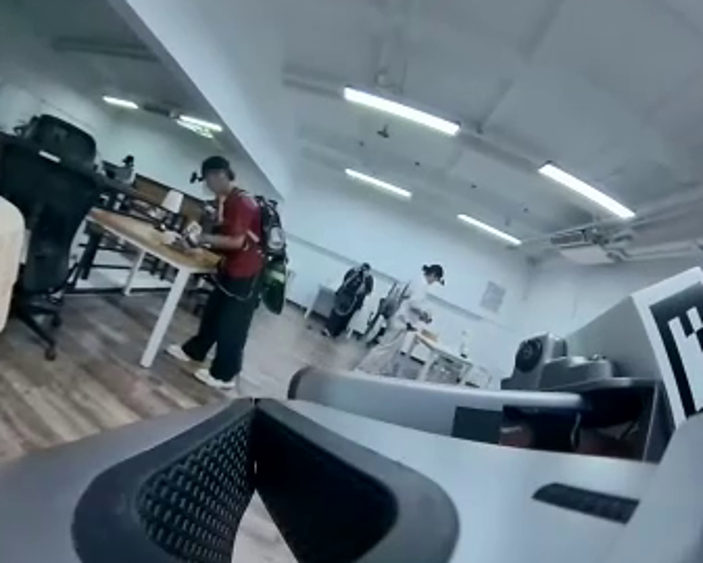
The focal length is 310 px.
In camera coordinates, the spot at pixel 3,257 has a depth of 0.52 metres.
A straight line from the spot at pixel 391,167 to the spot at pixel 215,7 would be 4.26 metres long.
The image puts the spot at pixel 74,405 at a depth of 0.99 metres.
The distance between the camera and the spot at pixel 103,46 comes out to 3.36 metres.
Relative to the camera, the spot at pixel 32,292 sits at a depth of 0.93 metres.
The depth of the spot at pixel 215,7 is 2.01 metres.
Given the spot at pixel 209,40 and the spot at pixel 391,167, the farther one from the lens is the spot at pixel 391,167.
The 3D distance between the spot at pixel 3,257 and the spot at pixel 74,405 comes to 0.82 metres.
